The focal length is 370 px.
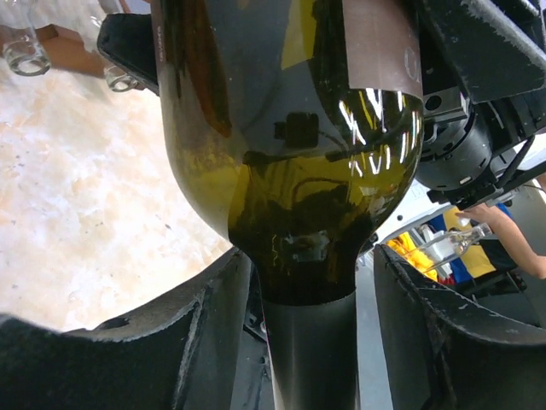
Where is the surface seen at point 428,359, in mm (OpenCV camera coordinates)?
(32, 32, 73)

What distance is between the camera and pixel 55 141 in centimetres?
35.8

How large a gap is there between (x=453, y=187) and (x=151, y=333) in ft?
0.718

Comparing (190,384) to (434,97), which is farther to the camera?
(434,97)

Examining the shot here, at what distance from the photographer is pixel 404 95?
0.286 ft

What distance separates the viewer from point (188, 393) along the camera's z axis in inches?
3.00

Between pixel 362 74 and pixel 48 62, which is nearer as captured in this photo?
pixel 362 74

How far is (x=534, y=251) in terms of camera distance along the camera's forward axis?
0.976m

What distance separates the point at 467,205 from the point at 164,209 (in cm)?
30.9

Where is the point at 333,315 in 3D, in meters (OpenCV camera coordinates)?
(0.017, 0.031, 0.103)

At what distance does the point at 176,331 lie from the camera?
7.2 centimetres

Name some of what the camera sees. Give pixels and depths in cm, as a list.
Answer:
- bottle (301, 128): 7.9 cm

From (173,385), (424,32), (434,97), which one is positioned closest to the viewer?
(173,385)

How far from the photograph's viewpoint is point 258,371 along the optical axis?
1.310ft

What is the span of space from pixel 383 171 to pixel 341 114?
1.8 centimetres

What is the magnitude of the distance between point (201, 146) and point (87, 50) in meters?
0.394

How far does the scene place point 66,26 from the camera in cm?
38.5

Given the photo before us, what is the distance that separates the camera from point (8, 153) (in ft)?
1.042
